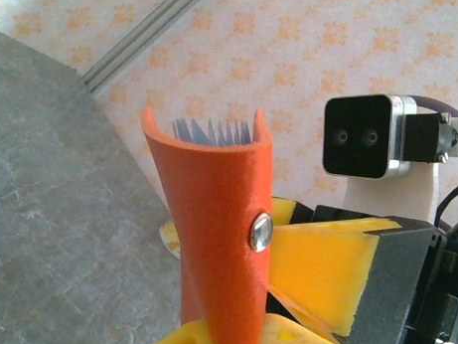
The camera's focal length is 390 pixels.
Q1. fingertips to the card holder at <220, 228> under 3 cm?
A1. no

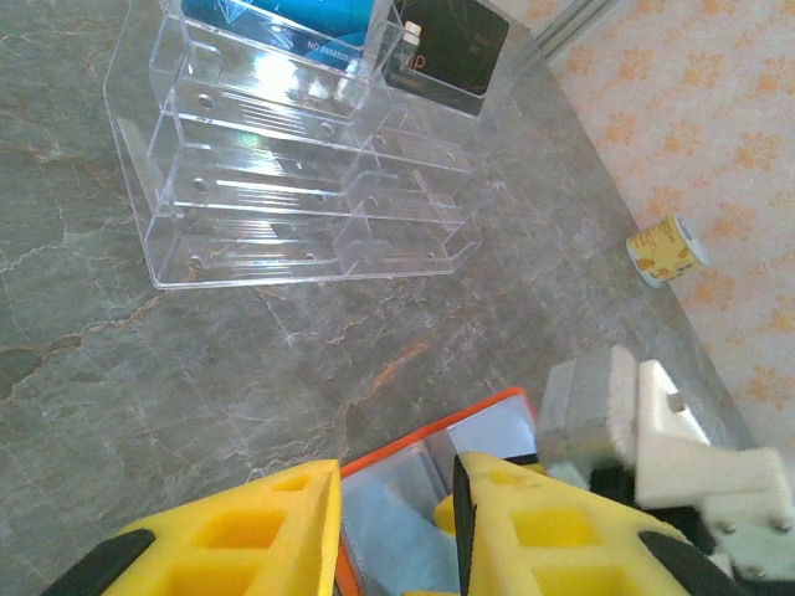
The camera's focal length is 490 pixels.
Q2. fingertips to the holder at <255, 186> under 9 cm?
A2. no

